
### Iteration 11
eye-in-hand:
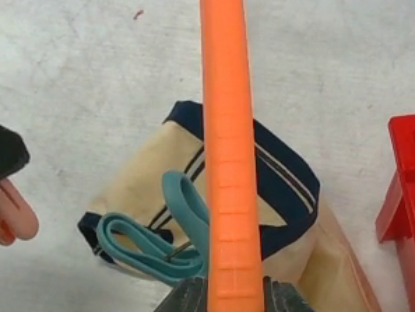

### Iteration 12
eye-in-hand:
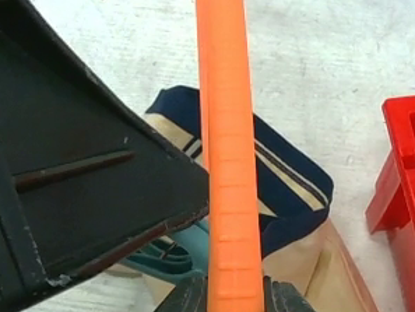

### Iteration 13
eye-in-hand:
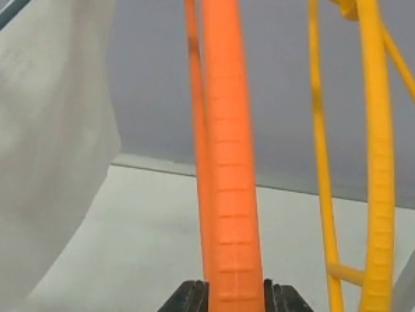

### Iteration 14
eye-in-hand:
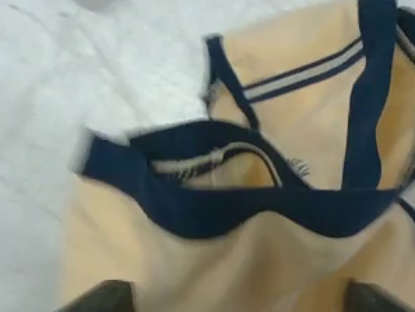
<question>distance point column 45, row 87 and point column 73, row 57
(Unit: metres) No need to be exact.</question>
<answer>Approximately 0.02 m</answer>
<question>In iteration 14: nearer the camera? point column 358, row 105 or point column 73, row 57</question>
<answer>Point column 358, row 105</answer>
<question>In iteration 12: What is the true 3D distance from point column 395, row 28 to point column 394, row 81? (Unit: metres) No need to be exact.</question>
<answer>Approximately 0.04 m</answer>
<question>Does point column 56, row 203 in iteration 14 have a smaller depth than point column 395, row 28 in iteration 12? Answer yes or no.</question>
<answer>Yes</answer>
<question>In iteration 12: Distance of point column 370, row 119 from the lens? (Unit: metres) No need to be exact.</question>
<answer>Approximately 0.34 m</answer>
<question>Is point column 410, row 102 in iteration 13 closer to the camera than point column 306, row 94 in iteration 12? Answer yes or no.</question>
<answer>No</answer>
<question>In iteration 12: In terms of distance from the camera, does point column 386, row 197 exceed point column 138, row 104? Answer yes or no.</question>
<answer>No</answer>
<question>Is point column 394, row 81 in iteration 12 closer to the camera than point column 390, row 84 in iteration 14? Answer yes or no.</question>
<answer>No</answer>
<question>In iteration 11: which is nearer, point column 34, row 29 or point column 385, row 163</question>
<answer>Point column 385, row 163</answer>
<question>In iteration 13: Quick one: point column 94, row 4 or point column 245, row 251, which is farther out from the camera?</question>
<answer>Point column 94, row 4</answer>
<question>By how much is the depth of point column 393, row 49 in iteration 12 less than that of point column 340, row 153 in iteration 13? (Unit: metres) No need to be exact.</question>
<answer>0.36 m</answer>
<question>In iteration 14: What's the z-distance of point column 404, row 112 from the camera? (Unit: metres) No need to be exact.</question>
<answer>Approximately 0.22 m</answer>
